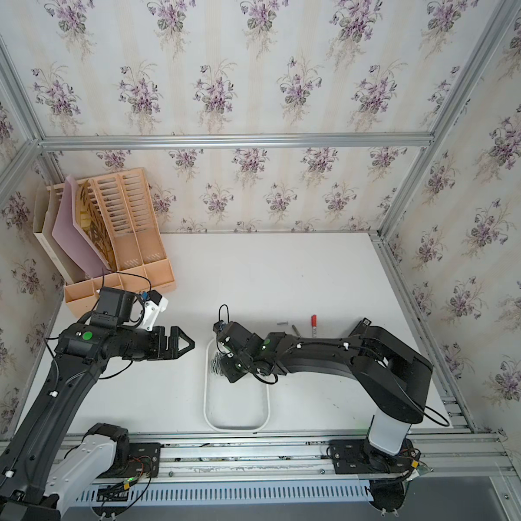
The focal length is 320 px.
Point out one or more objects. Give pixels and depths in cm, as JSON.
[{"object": "beige folder", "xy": [45, 216], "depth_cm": 84.0}, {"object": "purple folder", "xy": [67, 233], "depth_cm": 86.0}, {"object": "patterned brown book", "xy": [90, 220], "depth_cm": 99.4}, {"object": "aluminium front rail", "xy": [289, 458], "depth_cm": 76.3}, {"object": "white ribbed cable duct", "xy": [317, 492], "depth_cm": 71.4}]
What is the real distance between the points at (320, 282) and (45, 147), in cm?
97.0
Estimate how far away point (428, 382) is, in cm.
48.5
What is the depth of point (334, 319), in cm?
99.1
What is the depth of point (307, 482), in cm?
72.9
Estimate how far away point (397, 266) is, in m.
1.196
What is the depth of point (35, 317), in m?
0.973
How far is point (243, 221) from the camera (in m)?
1.243
